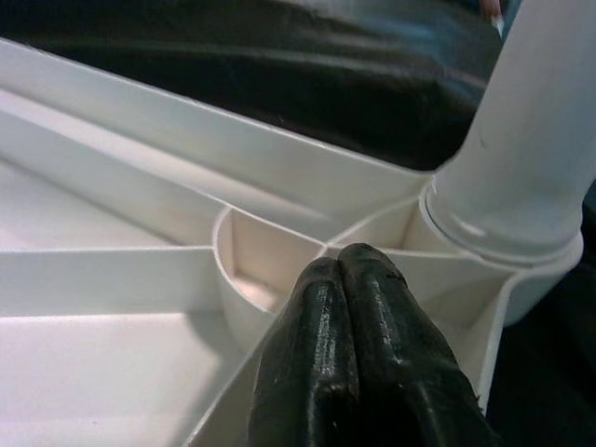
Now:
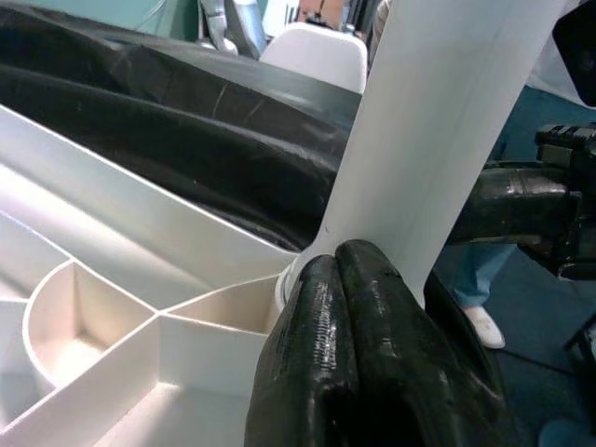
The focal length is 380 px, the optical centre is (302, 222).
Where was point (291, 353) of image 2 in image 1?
on the gripper
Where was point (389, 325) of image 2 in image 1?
on the gripper
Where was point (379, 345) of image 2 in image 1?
on the gripper
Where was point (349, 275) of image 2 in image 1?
on the gripper
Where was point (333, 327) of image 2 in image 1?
on the gripper
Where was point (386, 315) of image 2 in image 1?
on the gripper
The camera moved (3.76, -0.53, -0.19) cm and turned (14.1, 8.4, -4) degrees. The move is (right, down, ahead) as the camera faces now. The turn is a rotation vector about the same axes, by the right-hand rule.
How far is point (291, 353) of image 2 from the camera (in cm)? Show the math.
Match in image 1: it moves with the camera, so can't triangulate
Estimated depth ~ 5.9 cm
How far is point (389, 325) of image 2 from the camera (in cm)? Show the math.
Match in image 1: it moves with the camera, so can't triangulate
Estimated depth ~ 6.1 cm
